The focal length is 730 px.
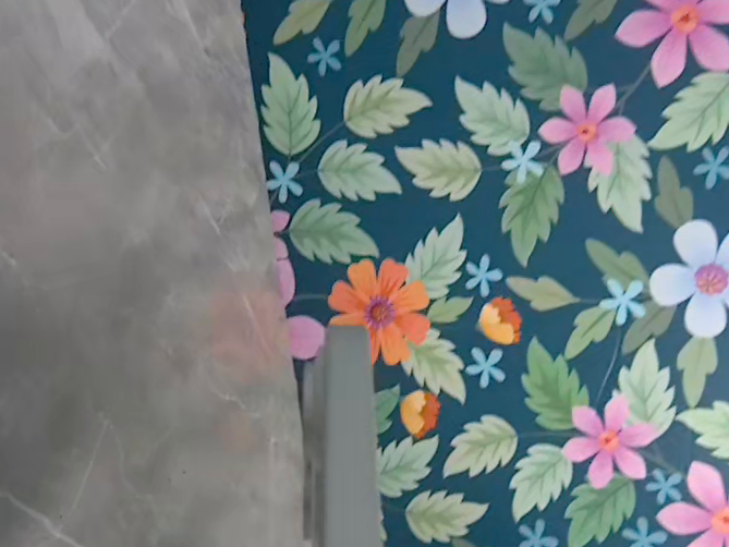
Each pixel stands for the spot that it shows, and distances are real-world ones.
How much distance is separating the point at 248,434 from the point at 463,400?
231mm

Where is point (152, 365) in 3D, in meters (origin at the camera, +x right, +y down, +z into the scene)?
(-0.101, 0.040, 0.343)

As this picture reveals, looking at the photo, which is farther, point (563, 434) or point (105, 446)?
point (563, 434)

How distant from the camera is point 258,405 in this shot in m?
0.480

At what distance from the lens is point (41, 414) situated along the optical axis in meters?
0.256

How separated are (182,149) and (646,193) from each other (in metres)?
0.363

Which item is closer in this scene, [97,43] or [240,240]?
[97,43]

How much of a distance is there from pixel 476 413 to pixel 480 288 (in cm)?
10.3

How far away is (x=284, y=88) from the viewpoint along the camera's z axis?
23.77 inches

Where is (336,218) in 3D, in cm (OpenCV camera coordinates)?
(-2.6, -4.4, 61.6)

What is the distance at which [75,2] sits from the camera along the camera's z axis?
30.8 centimetres

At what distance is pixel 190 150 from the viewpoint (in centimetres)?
41.4

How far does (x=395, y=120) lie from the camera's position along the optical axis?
23.42 inches

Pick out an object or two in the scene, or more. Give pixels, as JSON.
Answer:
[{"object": "phone", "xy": [347, 503]}]

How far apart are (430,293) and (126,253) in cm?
33.0

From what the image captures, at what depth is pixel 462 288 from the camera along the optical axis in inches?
24.03

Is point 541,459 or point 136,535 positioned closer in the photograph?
point 136,535

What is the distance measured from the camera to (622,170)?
57.2 centimetres
